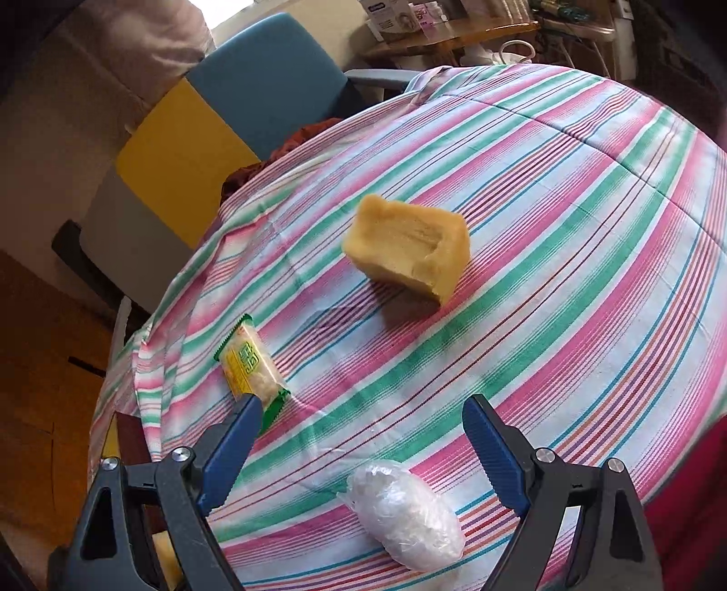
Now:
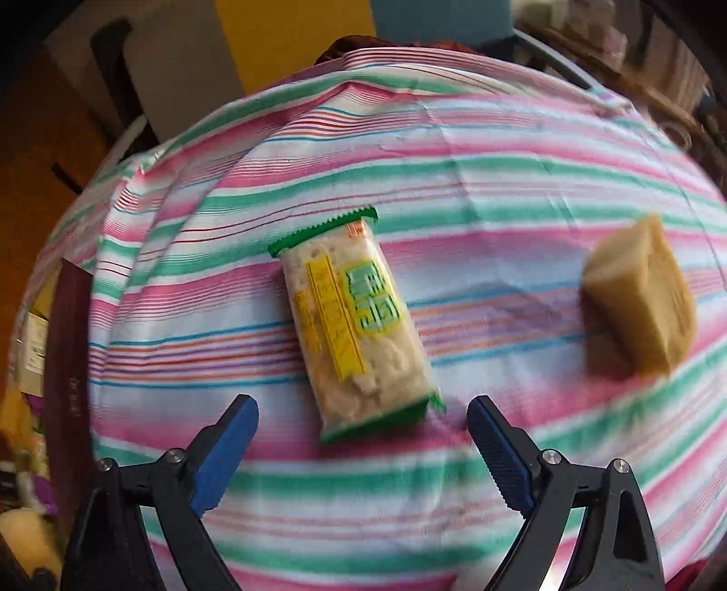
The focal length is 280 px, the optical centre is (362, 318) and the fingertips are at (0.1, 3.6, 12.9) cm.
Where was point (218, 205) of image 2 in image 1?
[190, 346]
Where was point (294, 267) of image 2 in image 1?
[223, 361]
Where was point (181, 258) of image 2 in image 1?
[182, 383]
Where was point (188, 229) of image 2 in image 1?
[180, 366]
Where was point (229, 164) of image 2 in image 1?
[188, 320]
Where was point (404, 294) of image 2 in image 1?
[273, 349]
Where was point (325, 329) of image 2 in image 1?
[237, 382]
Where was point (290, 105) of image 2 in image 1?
[203, 268]
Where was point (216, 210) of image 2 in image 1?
[189, 350]
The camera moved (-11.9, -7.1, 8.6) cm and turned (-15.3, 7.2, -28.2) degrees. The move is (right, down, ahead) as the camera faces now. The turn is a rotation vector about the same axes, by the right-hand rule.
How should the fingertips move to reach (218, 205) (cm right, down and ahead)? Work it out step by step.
Match in image 1: (190, 346)
Lens distortion: too large to triangulate
Depth ≈ 17.6 cm
Right of the camera ≈ -10.7 cm
Down from the camera ≈ -8.4 cm
Offset = (right, down, depth) - fingertips = (-10.7, -8.4, 17.6) - (0.1, 3.6, 12.9) = (-10.8, -12.0, 4.7) cm
Between the fingers? no
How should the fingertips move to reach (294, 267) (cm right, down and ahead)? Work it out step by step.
Match in image 1: (223, 361)
Lens distortion: too large to triangulate
Depth ≈ 14.0 cm
Right of the camera = (x - centre x) · depth / focal length = (294 - 362) · 14.0 / 280 = -3.4 cm
Down from the camera = (y - centre y) · depth / focal length = (267 - 318) · 14.0 / 280 = -2.5 cm
Offset = (right, down, depth) - fingertips = (-3.4, -2.5, 14.0) - (0.1, 3.6, 12.9) = (-3.5, -6.1, 1.1) cm
Between the fingers? no
